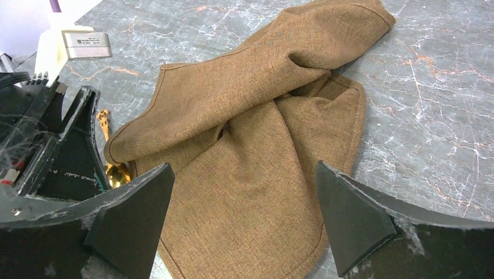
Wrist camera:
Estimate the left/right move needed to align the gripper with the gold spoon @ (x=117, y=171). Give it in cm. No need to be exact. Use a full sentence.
The arm's lateral step to align the jaws with the gold spoon @ (x=117, y=171) is 17cm to the left.
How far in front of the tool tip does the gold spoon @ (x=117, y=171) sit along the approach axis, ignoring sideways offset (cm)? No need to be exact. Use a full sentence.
The gripper's remaining advance to be level with the gold spoon @ (x=117, y=171) is 9cm.
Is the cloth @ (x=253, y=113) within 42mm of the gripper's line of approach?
No.
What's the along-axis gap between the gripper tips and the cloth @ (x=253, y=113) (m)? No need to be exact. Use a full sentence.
The along-axis distance from the fingertips to the cloth @ (x=253, y=113) works out to 0.12m.
